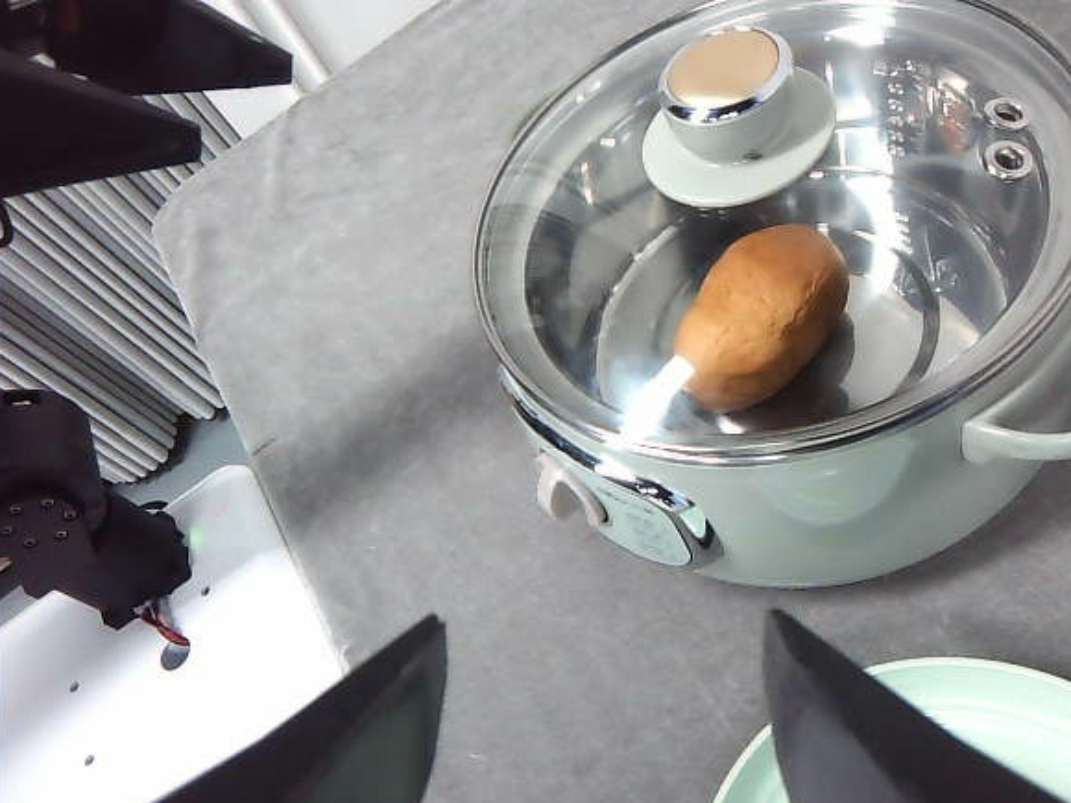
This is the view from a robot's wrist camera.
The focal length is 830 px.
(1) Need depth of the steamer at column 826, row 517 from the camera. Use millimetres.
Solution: Depth: 299mm.
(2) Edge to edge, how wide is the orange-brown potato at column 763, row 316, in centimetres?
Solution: Around 5.7cm across.
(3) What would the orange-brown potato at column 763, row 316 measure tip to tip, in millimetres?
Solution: I'd guess 88mm.
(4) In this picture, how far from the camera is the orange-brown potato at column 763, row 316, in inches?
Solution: About 13.5in from the camera.
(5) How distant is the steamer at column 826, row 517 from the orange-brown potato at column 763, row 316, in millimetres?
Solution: Around 91mm.
